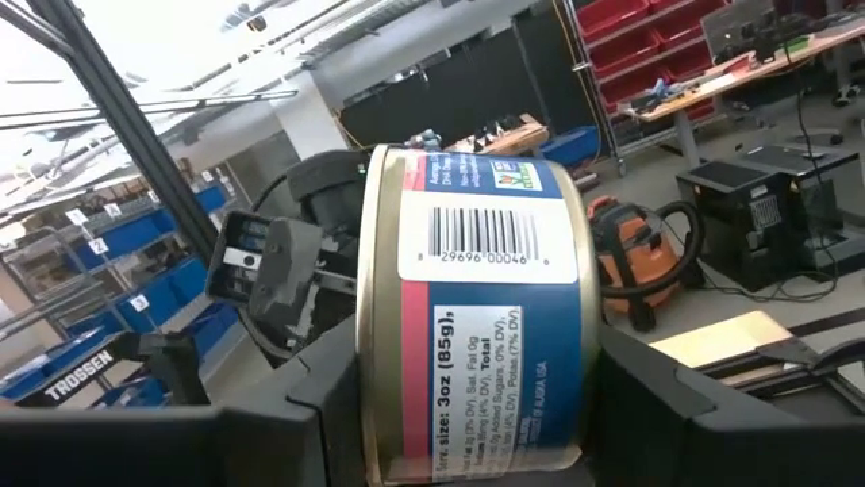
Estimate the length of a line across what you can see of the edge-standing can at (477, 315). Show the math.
Actual size ~ 4.5 cm
Opposite edges: (357, 315), (599, 315)
Apparent size = 599 - 357 = 242 px
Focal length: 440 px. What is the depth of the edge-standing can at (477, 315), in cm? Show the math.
Depth = focal length * actual size / apparent size = 440 * 4.5 / 242 = 8.2 cm
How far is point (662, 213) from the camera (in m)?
2.320
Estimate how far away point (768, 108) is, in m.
3.012
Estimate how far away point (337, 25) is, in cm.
473.1
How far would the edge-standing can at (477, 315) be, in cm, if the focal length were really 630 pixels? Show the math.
Depth = focal length * actual size / apparent size = 630 * 4.5 / 242 = 11.7 cm
